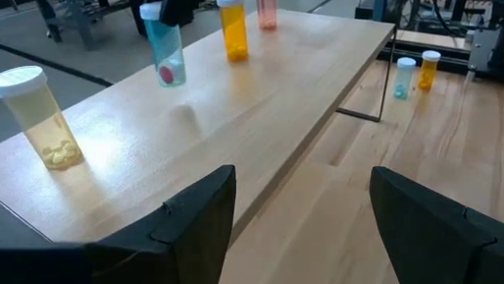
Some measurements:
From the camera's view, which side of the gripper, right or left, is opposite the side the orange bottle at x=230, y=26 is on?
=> right
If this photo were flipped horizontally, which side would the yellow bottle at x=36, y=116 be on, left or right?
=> right
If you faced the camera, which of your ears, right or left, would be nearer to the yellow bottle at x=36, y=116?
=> right
